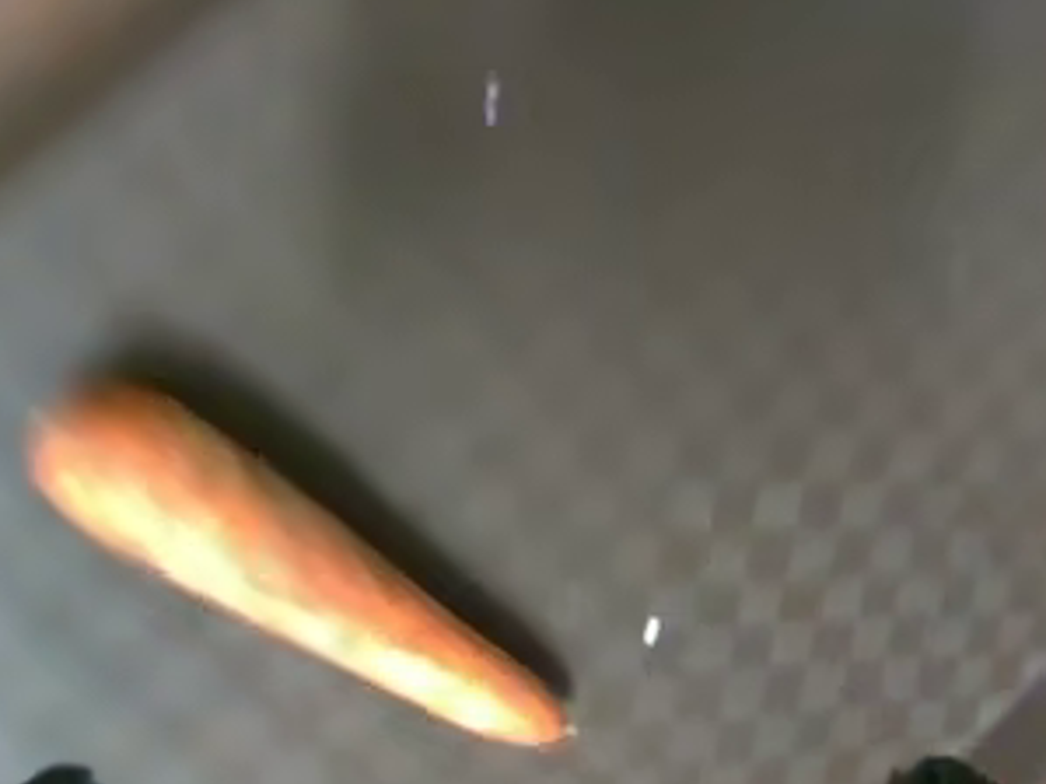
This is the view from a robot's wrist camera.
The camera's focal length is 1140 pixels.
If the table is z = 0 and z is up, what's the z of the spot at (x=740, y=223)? 0.000 m
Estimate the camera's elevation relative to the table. 0.223 m
